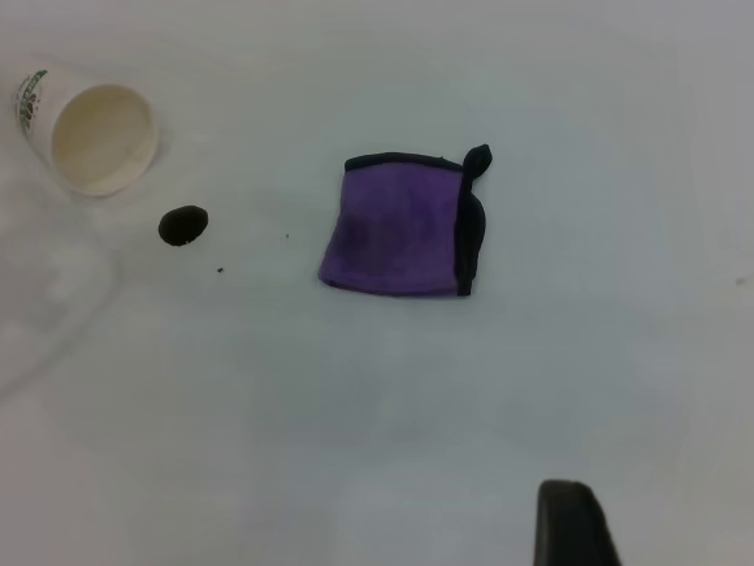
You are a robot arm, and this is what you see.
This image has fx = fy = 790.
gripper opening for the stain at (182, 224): 36 millimetres
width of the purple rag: 108 millimetres
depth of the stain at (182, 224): 612 millimetres
